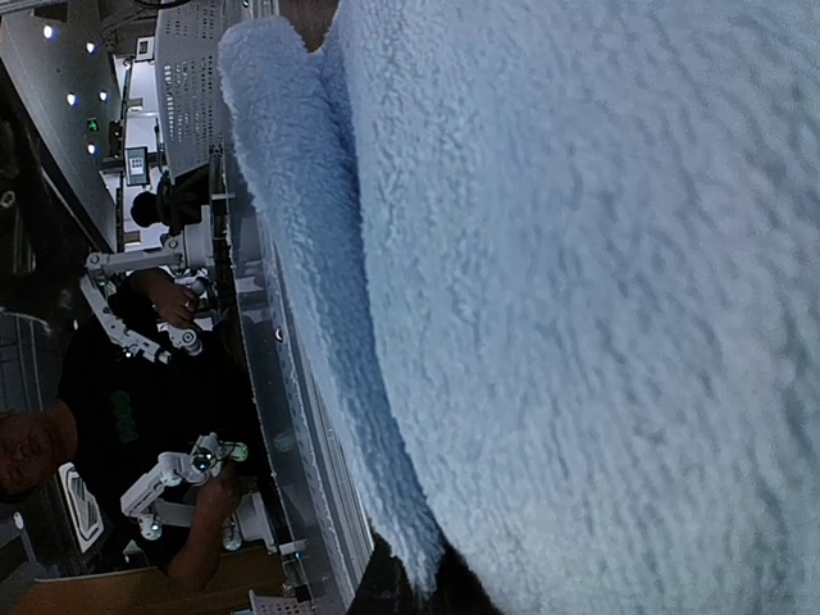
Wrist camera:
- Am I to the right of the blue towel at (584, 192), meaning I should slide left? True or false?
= False
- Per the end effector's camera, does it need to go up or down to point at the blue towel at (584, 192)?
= up
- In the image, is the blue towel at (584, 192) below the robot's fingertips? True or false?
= False
